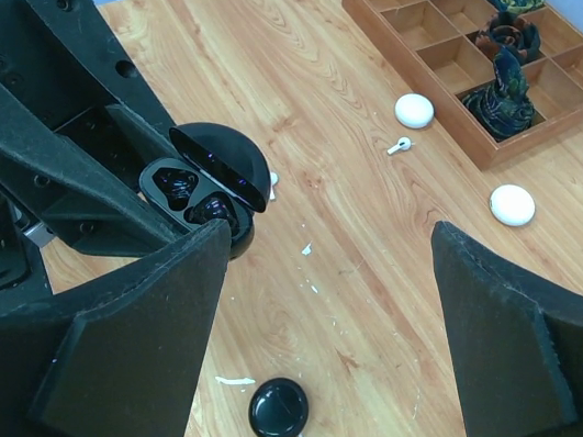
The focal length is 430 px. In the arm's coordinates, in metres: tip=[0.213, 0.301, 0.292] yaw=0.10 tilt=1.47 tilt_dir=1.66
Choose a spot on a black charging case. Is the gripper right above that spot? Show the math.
Black charging case: at (221, 179)
Going straight down, the gripper lands at: (303, 374)
Error right in the picture ≈ -0.041 m
Error up in the picture ≈ 0.021 m
Picture right, in the arm's axes = (cos(yaw), sin(yaw)) = (cos(0.10), sin(0.10)) = (0.995, 0.100)
Picture up, in the arm's axes = (-sin(yaw), cos(yaw)) = (-0.100, 0.995)
Move = error right × picture right + error up × picture up = -0.041 × (0.995, 0.100) + 0.021 × (-0.100, 0.995) = (-0.043, 0.017) m
New position = tip + move = (0.213, 0.301) + (-0.043, 0.017) = (0.170, 0.318) m
Length of the move = √((-0.043)² + 0.017²) = 0.046 m
Lined up (within 0.02 m)? 0.046 ≥ 0.02, so no
